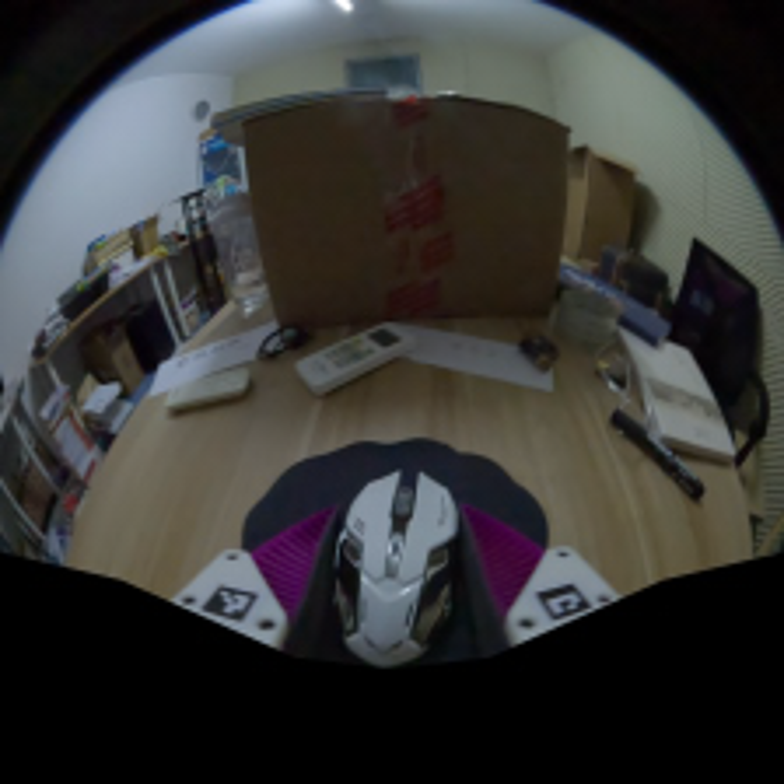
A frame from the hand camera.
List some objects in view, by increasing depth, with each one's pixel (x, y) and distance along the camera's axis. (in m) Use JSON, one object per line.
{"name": "cardboard box", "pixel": [362, 208], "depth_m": 0.310}
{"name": "white remote control", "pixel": [215, 386], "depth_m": 0.310}
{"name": "white remote control", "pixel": [358, 355], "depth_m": 0.328}
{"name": "white paper sheet", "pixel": [470, 355], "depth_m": 0.349}
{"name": "white paper sheet", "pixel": [243, 348], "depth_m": 0.395}
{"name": "cardboard box", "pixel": [600, 187], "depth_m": 1.220}

